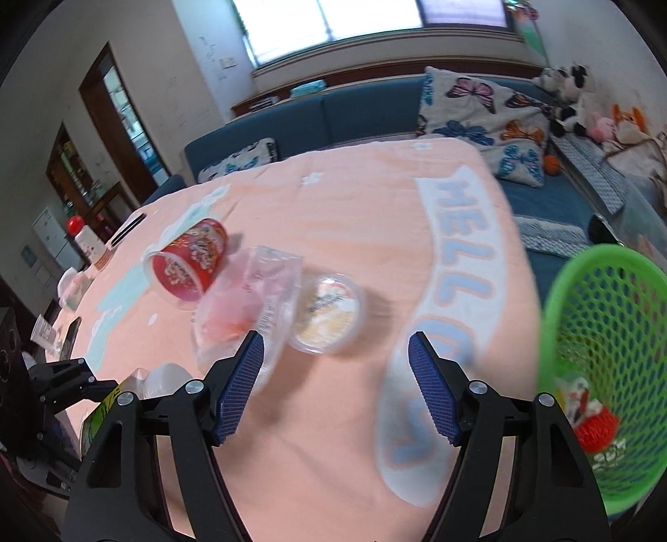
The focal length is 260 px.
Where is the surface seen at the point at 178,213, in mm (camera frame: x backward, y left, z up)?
(-546, 397, 139)

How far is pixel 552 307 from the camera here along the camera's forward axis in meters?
0.15

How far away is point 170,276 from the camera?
0.29 metres

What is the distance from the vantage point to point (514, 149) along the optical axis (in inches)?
28.94

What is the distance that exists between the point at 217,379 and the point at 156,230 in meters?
0.64

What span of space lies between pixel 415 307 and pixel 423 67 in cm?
142.6

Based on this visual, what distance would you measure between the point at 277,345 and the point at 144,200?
3.09 metres

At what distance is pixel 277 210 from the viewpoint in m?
0.39

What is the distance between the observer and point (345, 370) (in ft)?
0.63

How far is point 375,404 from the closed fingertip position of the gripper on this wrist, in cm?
7.7

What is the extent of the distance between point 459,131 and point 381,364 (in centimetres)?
101.3

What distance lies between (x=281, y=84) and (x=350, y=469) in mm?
2203

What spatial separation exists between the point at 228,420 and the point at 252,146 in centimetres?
146.9

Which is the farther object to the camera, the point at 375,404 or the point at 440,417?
the point at 375,404

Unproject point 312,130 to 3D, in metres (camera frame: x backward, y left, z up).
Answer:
(-1.169, 0.124, 0.703)

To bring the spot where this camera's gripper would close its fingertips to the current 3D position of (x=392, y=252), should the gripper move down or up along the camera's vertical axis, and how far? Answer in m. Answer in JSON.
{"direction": "up", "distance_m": 0.054}

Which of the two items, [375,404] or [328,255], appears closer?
[375,404]

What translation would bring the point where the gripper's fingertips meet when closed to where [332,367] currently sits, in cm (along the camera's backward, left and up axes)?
(-6.6, 0.5, -4.3)

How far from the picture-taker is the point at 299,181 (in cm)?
43.7

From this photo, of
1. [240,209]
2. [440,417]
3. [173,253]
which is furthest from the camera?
[240,209]

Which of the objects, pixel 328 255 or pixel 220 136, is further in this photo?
pixel 220 136

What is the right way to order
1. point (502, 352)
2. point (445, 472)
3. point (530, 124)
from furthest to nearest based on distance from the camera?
1. point (530, 124)
2. point (502, 352)
3. point (445, 472)

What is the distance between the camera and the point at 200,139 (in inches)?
53.61

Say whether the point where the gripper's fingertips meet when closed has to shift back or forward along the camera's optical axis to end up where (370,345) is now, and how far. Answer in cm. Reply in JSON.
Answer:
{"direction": "forward", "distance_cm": 7.1}

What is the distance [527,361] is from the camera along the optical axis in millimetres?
145

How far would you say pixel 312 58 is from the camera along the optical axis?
1.41 meters

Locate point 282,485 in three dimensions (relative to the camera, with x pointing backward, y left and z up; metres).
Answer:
(-0.133, 0.039, -0.158)
